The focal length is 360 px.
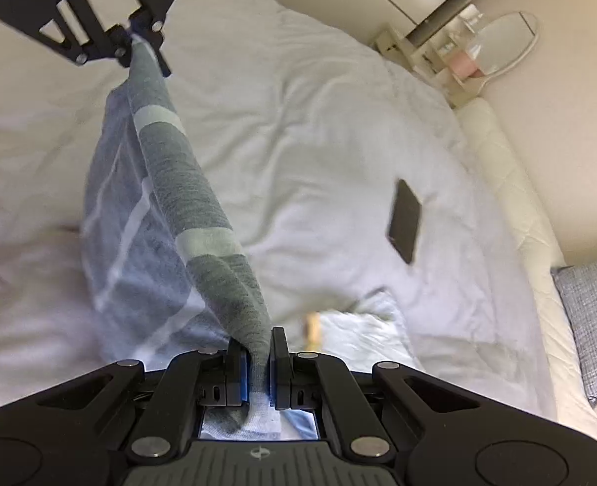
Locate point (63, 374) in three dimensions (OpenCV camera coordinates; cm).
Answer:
(-18.8, 10.6, 24.0)

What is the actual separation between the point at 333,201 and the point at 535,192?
1.025m

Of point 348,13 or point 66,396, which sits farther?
point 348,13

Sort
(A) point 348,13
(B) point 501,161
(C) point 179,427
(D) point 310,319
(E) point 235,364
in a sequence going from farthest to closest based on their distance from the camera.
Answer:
(A) point 348,13, (B) point 501,161, (D) point 310,319, (E) point 235,364, (C) point 179,427

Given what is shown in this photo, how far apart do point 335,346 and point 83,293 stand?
11.61 inches

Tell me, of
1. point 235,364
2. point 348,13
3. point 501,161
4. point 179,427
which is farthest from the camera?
point 348,13

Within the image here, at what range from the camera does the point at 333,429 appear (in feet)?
0.209

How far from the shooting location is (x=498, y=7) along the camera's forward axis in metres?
1.594

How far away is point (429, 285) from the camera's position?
2.090ft

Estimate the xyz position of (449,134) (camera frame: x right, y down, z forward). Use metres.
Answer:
(0.484, -0.342, 1.073)

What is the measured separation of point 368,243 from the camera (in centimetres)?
57.4

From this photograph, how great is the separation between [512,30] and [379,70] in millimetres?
1231

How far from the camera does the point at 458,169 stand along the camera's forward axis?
89.7cm

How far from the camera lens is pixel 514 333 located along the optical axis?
76.1 cm

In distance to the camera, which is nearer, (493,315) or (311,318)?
(311,318)

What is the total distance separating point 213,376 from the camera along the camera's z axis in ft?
0.313

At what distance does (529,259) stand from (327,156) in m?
0.778

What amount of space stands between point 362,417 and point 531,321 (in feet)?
3.269

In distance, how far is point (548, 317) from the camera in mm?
866

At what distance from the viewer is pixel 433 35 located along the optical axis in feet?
6.264

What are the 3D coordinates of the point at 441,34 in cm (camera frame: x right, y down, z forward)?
(89.3, -124.8, 186.0)

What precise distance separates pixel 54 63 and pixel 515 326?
104.8 cm

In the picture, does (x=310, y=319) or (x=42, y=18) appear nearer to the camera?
(x=42, y=18)
